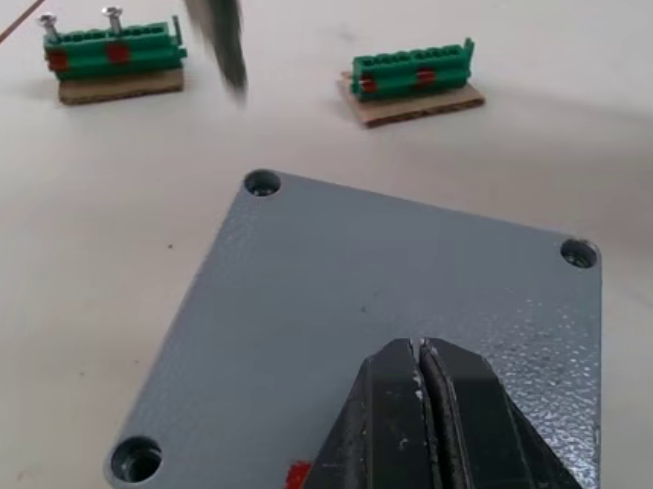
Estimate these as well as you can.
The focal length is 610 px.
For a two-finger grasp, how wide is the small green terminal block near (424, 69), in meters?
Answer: 0.015 meters
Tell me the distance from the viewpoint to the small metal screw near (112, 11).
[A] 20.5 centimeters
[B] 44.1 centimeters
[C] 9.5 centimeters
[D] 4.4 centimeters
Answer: A
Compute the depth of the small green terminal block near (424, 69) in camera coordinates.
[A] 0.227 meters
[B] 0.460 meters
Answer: A
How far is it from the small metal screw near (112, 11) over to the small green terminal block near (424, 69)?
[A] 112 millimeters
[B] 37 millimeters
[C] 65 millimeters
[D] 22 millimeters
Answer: A
